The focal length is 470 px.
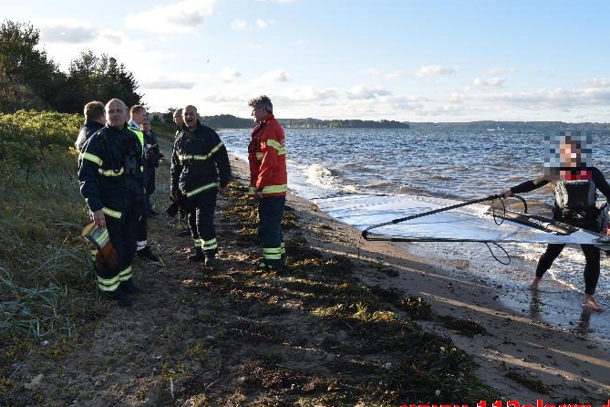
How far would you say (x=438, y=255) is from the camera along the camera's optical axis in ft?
24.7

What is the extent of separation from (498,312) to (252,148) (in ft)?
11.0

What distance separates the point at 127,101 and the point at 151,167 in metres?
25.9

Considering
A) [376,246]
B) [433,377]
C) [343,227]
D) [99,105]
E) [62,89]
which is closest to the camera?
[433,377]

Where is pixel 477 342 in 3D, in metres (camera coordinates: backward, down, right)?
(-4.31, 1.25, 1.55)

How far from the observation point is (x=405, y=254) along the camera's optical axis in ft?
24.6

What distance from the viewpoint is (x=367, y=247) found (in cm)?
767

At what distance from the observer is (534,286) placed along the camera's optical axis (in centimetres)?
597

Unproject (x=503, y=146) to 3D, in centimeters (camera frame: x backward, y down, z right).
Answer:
(-4589, -550, 1915)

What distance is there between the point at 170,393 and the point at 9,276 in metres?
2.47

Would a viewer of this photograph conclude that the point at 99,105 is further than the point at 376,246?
No

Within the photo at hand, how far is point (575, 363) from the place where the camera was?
13.4ft

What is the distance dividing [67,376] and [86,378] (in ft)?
0.45

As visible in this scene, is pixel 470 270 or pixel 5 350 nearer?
pixel 5 350

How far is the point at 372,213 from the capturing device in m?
10.9

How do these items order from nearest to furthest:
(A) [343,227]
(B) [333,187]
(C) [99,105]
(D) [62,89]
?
(C) [99,105], (A) [343,227], (B) [333,187], (D) [62,89]

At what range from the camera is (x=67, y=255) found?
5.12 metres

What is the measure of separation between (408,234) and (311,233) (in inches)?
65.2

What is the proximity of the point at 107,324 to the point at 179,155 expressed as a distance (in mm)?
2480

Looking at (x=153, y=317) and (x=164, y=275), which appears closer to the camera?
(x=153, y=317)

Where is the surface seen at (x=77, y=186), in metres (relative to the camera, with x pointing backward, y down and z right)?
(-8.09, -0.29, -3.92)

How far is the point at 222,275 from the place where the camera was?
5.59 m

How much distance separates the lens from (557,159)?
5384 mm
